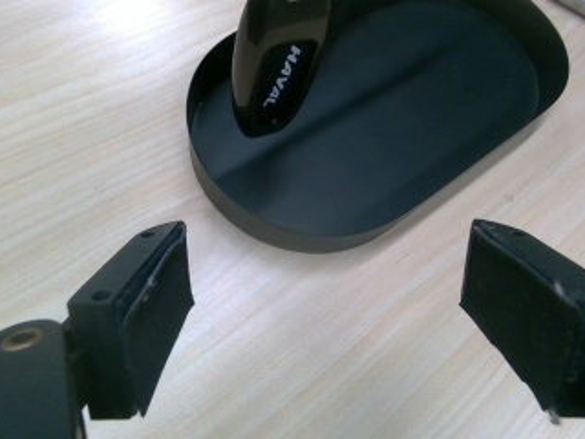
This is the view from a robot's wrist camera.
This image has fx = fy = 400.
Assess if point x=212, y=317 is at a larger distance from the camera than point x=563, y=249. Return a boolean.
False
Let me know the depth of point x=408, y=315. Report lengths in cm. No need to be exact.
It's 22 centimeters away.
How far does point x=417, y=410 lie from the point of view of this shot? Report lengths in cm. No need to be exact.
Roughly 20 centimeters.
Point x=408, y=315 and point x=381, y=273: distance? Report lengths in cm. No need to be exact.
Around 3 centimeters.
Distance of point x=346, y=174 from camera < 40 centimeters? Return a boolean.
True
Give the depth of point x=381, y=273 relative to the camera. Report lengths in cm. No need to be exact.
Point x=381, y=273 sits about 23 centimeters away.
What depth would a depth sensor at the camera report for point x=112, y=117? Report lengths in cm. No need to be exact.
Roughly 24 centimeters from the viewpoint.
